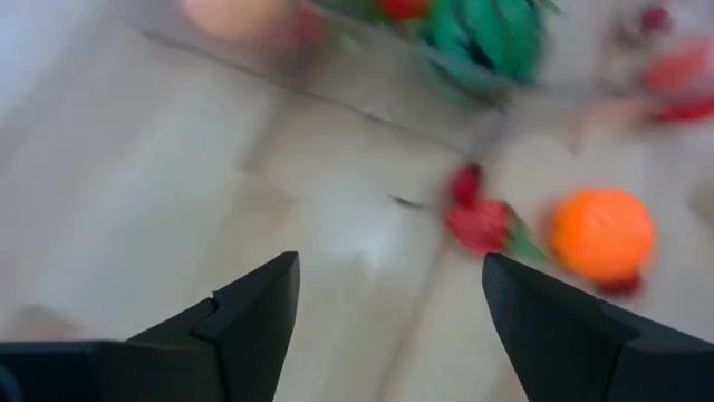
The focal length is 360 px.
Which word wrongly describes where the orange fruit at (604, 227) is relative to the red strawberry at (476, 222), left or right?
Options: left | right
left
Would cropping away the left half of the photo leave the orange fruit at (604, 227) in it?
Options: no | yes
yes
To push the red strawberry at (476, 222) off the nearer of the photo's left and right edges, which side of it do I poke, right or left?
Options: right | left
left
